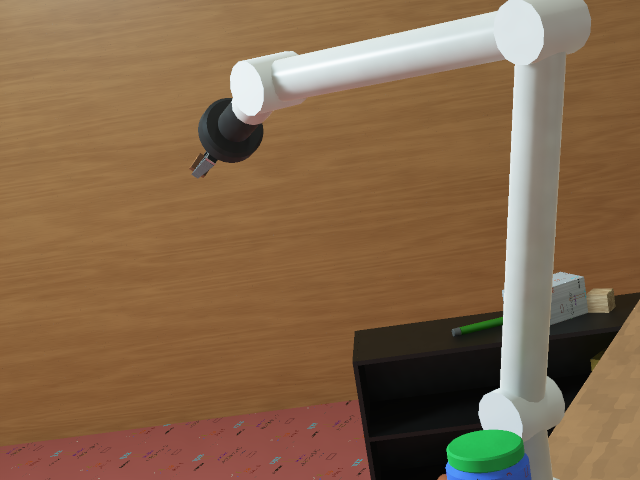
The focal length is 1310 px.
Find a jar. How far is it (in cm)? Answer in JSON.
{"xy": [487, 457], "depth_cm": 121.1}
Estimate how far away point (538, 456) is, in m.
1.353
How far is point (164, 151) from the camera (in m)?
4.242
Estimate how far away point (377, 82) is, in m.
1.347
